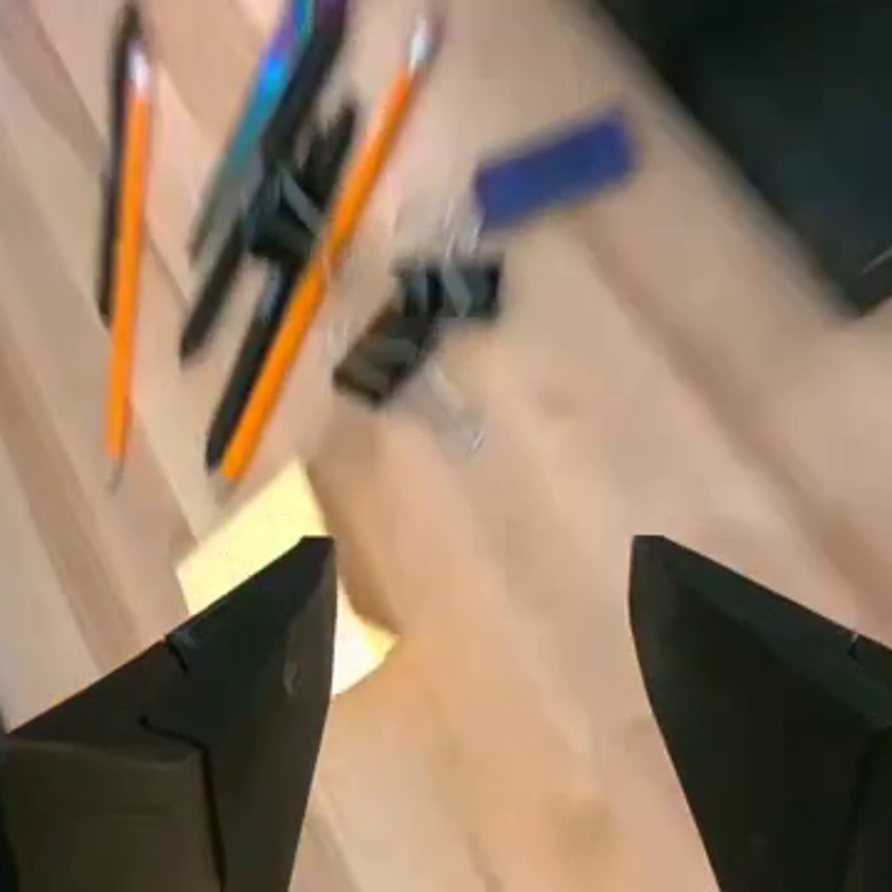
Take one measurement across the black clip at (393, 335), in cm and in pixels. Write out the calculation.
Real size ≈ 6.9 cm
Edge pixels: (333, 382), (493, 257)
Apparent size = √((493 - 333)² + (382 - 257)²) = 203 px
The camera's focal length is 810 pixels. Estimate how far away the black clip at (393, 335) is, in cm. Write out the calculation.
Depth = focal length × real size / apparent size = 810 × 6.9 / 203 = 27.5 cm
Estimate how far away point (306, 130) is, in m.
0.29
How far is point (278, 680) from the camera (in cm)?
7.6
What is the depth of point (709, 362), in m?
0.22
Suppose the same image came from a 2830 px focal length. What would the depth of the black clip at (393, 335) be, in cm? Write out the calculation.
Depth = focal length × real size / apparent size = 2830 × 6.9 / 203 = 96.2 cm
